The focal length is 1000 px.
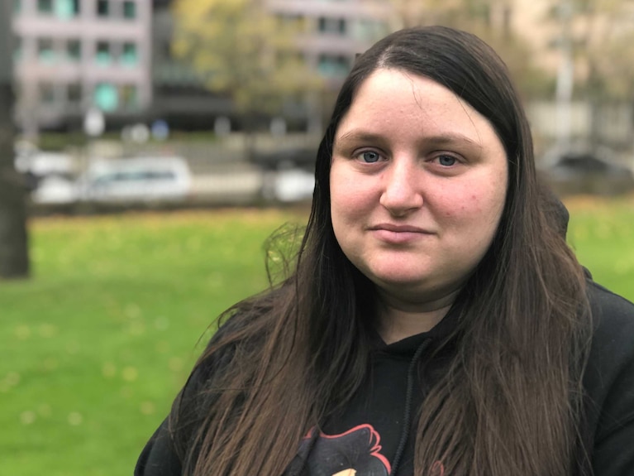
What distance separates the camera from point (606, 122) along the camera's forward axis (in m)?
34.4

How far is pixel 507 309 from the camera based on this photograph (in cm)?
179

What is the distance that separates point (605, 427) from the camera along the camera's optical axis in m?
1.70

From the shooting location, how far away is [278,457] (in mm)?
1868

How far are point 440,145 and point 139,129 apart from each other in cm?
5803

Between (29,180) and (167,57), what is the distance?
39.1m

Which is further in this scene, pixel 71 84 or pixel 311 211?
pixel 71 84

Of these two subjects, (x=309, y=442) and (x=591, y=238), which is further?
(x=591, y=238)

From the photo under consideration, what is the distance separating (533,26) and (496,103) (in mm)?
38726

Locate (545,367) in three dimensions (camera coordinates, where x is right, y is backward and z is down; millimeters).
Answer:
(398, -1735, 226)

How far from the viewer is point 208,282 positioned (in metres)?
10.4

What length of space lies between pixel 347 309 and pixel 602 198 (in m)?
21.9

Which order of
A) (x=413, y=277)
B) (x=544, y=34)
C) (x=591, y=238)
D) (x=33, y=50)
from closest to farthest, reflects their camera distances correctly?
(x=413, y=277) < (x=591, y=238) < (x=544, y=34) < (x=33, y=50)

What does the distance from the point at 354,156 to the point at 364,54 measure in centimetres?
20

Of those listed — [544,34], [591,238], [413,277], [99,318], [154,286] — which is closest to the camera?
[413,277]

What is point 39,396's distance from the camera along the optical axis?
19.7ft

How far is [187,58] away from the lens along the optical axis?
50.8m

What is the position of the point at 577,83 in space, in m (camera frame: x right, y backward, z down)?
(10.96, -42.05, -6.51)

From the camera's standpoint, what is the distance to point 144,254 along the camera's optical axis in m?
13.3

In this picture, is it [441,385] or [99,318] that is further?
[99,318]

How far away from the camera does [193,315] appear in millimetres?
8485

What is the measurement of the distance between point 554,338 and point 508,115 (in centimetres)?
40

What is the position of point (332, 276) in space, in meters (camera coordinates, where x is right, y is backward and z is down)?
(0.03, -2.04, 0.08)
